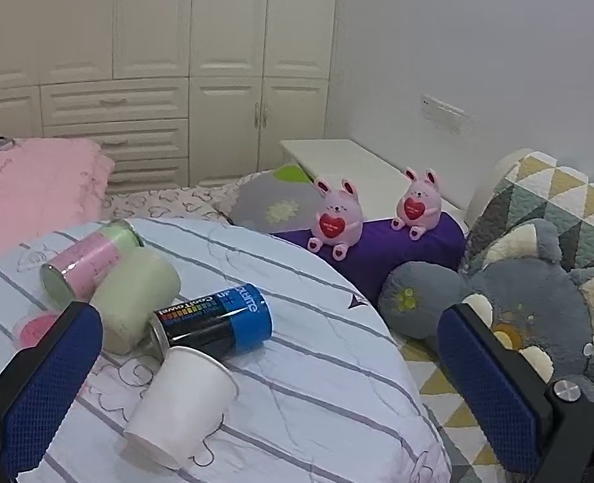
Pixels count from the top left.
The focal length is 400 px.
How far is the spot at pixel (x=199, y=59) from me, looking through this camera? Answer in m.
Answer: The depth is 1.854 m.
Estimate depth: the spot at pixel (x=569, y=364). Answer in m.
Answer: Estimated at 0.591 m.
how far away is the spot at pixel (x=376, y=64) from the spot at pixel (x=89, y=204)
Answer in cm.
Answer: Somewhere around 137.7 cm.
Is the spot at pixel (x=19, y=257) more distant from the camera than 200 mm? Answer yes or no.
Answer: Yes.
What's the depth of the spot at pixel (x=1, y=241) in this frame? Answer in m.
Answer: It's about 0.782 m away.
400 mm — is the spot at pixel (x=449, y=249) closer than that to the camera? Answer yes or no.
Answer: No.
